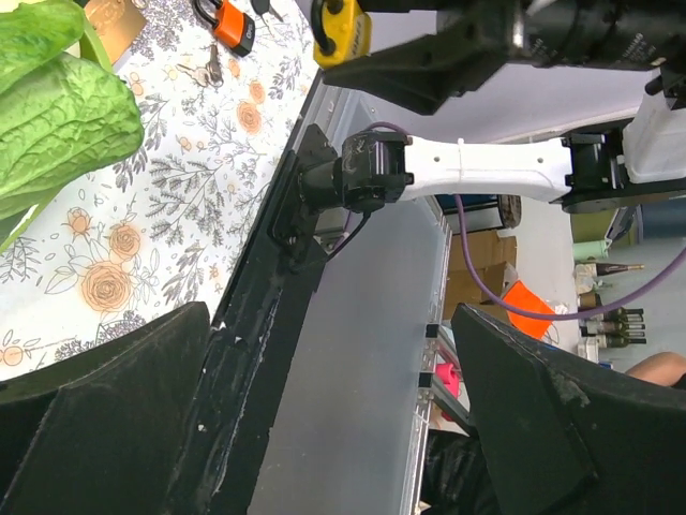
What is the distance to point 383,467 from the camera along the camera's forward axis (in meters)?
0.680

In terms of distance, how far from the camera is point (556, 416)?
0.082 metres

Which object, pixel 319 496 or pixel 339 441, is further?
pixel 339 441

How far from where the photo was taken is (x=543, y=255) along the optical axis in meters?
2.447

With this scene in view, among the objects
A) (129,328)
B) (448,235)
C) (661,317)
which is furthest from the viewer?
(661,317)

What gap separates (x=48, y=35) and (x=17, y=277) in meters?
0.176

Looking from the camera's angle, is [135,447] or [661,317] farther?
[661,317]

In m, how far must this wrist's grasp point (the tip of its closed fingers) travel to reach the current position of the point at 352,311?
0.497

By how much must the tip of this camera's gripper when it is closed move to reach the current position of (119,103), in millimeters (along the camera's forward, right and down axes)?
(57, -105, -96)

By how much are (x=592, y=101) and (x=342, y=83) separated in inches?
23.10

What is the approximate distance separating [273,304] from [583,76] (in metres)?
0.577

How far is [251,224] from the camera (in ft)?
1.564

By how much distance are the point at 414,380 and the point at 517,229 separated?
207.5 centimetres

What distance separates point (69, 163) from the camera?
0.192 metres

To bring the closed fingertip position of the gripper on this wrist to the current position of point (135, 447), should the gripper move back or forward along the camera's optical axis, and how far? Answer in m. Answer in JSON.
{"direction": "back", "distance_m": 0.054}

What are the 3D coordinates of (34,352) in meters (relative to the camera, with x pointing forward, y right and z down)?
(0.287, -0.207, 0.063)

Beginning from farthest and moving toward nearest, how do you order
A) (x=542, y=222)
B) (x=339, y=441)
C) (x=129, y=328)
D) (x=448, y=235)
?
(x=542, y=222), (x=448, y=235), (x=339, y=441), (x=129, y=328)

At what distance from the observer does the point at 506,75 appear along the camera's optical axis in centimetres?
66.2

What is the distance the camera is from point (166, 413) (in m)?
0.113

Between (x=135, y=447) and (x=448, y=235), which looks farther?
(x=448, y=235)

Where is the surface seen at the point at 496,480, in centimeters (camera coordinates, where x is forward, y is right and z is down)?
(11.1, 4.3, 5.8)

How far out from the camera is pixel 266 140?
51.3 centimetres

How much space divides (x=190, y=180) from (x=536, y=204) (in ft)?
8.614

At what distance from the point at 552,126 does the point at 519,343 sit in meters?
0.766

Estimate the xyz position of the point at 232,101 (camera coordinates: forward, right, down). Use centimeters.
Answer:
(46.9, -11.5, -17.9)

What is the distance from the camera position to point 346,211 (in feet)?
2.105

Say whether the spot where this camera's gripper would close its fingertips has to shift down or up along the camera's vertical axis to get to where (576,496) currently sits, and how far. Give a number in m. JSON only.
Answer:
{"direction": "down", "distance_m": 0.025}
